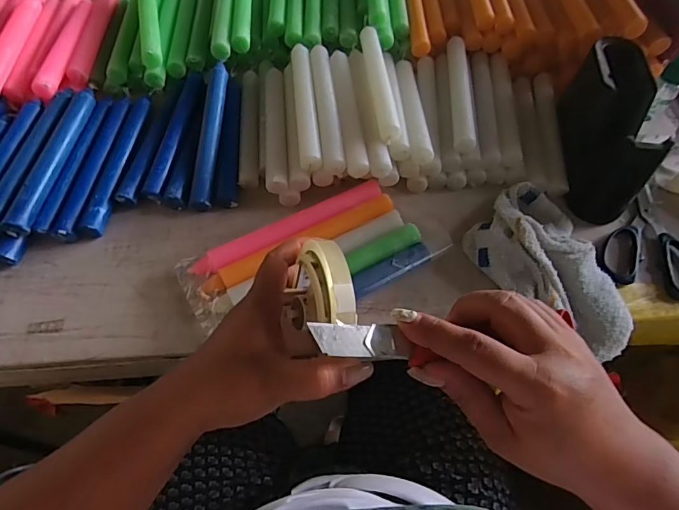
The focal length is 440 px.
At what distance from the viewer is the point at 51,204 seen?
1.450ft

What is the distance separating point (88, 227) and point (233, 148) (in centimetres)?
17.1

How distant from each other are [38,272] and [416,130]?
407mm

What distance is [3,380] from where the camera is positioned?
0.389 metres

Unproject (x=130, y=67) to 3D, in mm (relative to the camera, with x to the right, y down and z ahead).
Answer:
(-263, -236, 552)

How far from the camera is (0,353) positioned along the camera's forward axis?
0.387 m

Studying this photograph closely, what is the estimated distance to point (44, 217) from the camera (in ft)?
1.423

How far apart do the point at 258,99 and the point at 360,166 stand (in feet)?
0.621

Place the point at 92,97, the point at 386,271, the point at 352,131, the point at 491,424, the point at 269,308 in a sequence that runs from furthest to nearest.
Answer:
the point at 92,97 > the point at 352,131 > the point at 386,271 > the point at 269,308 > the point at 491,424

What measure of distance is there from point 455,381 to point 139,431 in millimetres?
177

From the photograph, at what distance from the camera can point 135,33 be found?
571mm

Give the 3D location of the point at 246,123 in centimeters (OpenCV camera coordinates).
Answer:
(-11.0, -15.5, 51.9)

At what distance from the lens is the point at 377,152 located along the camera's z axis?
1.459 feet

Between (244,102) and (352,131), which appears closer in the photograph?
(352,131)

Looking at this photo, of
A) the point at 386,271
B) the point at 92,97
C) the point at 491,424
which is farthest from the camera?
the point at 92,97

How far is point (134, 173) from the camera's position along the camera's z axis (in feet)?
1.545

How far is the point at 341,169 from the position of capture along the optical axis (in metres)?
0.447

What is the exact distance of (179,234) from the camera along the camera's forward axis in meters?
0.458

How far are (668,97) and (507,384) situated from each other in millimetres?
433

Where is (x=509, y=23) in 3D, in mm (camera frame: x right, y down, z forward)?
(215, -291, 553)

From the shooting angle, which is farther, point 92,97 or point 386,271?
point 92,97

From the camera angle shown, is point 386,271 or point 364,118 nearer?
point 386,271

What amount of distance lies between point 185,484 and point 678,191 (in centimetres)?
63.7
